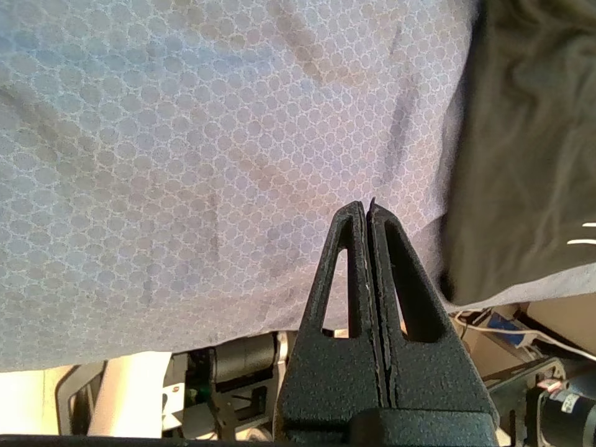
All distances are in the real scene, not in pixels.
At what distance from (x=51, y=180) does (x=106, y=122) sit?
0.030 m

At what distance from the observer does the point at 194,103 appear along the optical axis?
16.8 cm

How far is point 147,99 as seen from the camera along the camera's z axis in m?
0.160

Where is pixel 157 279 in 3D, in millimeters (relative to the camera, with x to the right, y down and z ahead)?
(-66, 26, 195)

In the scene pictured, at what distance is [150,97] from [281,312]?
0.509 ft

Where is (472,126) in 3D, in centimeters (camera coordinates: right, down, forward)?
(10.8, -6.0, 24.3)

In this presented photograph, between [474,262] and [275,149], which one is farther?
[474,262]

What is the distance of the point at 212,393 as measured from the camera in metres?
0.724

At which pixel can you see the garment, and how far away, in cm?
(552, 154), 26.9 cm

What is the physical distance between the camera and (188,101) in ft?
0.548

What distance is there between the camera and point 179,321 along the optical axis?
23.0cm

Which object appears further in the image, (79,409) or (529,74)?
(79,409)

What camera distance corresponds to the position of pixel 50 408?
574 mm

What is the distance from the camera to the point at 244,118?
0.181m

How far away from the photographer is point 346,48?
19.4 centimetres

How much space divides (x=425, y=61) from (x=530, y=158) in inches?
4.50

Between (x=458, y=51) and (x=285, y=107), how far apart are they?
0.115m

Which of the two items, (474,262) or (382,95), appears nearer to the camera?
(382,95)
